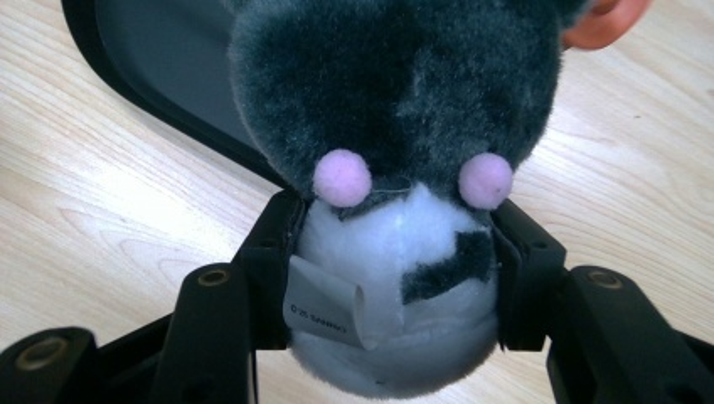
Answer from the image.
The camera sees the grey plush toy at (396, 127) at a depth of 7.2 centimetres.
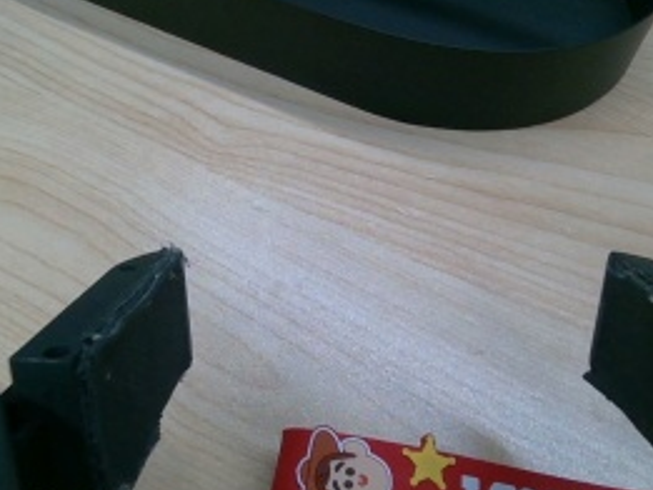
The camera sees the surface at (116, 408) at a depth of 7.1 centimetres.
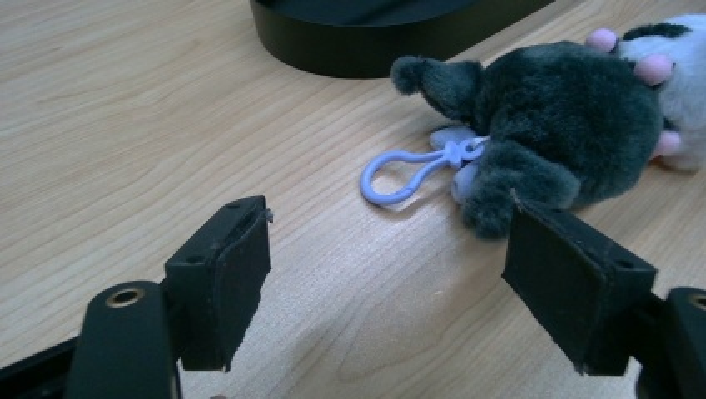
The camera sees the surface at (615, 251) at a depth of 6.8 centimetres.
